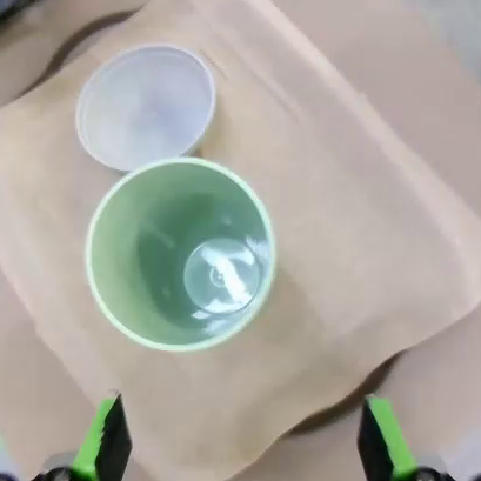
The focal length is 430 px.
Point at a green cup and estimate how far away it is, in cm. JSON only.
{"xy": [180, 255], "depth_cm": 32.1}
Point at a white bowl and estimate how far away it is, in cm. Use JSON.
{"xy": [145, 105], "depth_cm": 32.8}
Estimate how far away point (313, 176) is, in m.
0.34
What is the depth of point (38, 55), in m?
0.38
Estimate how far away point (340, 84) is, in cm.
34.2
